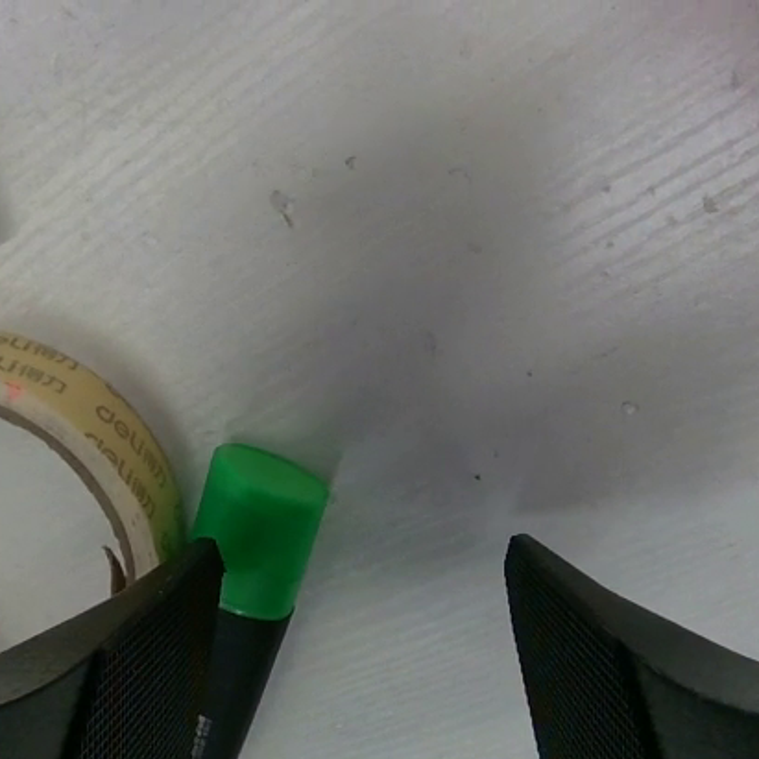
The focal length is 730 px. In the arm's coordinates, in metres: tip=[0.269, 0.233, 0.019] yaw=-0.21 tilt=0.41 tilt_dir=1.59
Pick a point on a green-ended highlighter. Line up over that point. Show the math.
Green-ended highlighter: pixel (265, 506)
Going straight down, the gripper lands at: (371, 505)
Error right in the image ≈ -0.021 m
Error up in the image ≈ 0.007 m
Image right, in the arm's axes = (cos(yaw), sin(yaw)) = (cos(-0.21), sin(-0.21)) = (0.978, -0.208)
Image up, in the arm's axes = (-sin(yaw), cos(yaw)) = (0.208, 0.978)
Move = error right · image right + error up · image up = -0.021 · (0.978, -0.208) + 0.007 · (0.208, 0.978) = (-0.019, 0.011) m
Goal = tip + move = (0.269, 0.233) + (-0.019, 0.011) = (0.250, 0.244) m
Distance to move = √((-0.019)² + 0.011²) = 0.022 m
Lined up already (within 0.02 m)? 0.022 ≥ 0.02, so no
